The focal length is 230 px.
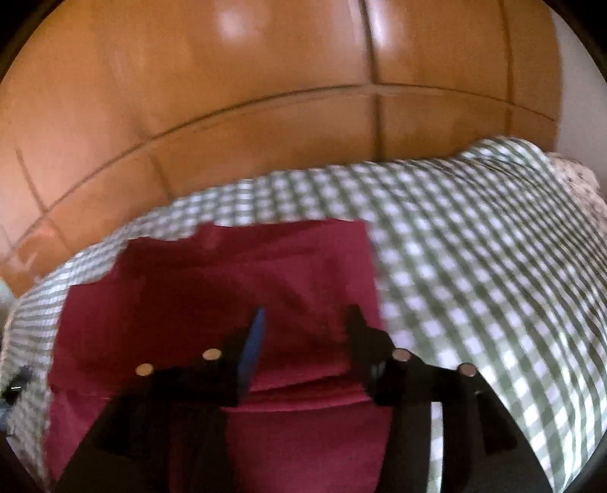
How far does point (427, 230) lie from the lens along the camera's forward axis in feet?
0.771

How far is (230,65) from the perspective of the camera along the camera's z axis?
9.99 inches

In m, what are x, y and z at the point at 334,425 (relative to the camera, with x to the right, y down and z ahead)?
(0.021, 0.114, 0.125)

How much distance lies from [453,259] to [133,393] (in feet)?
0.867

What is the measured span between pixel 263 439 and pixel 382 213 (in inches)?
9.74

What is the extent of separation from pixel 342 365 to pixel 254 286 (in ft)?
0.316

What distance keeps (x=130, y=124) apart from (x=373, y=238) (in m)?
0.423

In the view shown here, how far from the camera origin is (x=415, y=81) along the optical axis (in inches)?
11.63

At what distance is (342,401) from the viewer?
132mm

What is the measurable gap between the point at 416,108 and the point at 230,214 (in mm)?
375

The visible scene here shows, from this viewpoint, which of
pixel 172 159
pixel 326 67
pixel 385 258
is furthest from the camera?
pixel 172 159

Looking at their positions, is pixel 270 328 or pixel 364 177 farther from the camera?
pixel 364 177

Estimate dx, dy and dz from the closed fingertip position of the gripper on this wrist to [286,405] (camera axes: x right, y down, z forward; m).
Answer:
(-0.012, 0.064, 0.003)

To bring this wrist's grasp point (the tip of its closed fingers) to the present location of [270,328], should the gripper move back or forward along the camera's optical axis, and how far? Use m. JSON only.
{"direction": "forward", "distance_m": 0.038}

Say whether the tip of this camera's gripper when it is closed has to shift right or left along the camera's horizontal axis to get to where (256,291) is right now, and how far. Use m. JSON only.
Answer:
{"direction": "left", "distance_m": 0.040}

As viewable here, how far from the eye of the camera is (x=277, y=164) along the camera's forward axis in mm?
371

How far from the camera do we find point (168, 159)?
327 millimetres

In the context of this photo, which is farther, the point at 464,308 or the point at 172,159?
the point at 172,159

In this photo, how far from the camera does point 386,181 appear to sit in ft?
0.960

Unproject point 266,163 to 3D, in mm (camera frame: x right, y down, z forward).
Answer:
(-61, -154, 367)

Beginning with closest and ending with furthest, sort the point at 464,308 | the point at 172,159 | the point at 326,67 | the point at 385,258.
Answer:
the point at 464,308 → the point at 385,258 → the point at 326,67 → the point at 172,159

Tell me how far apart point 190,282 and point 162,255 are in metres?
0.085

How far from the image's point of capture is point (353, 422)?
0.125 m

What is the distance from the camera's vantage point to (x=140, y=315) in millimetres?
183

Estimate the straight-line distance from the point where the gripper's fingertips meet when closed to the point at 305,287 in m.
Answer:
0.059

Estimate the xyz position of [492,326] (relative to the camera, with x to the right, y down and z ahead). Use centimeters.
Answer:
(16.2, 6.1, 14.4)

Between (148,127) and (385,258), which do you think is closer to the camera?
(385,258)
